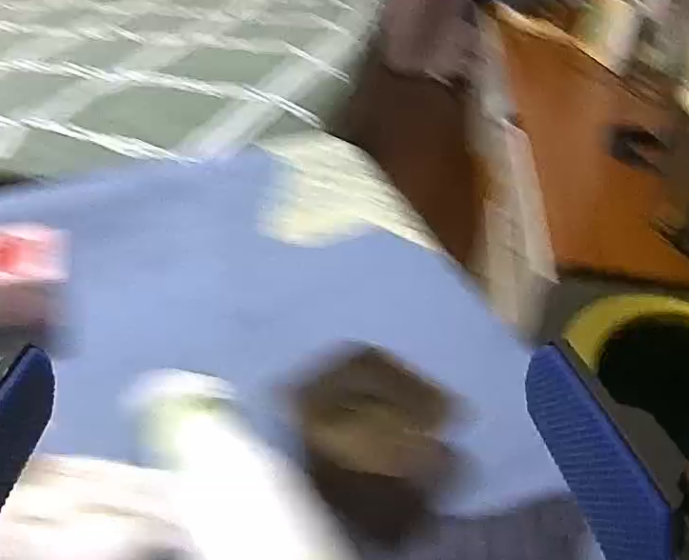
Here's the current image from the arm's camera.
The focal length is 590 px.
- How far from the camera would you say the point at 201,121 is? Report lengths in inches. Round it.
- around 37 inches
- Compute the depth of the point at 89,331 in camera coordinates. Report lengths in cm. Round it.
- around 31 centimeters
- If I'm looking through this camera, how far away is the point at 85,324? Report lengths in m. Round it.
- around 0.32 meters
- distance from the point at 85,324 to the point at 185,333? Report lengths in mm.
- around 61 millimeters
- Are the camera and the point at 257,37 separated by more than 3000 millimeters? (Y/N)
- N
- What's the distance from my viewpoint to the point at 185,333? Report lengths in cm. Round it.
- around 33 centimeters
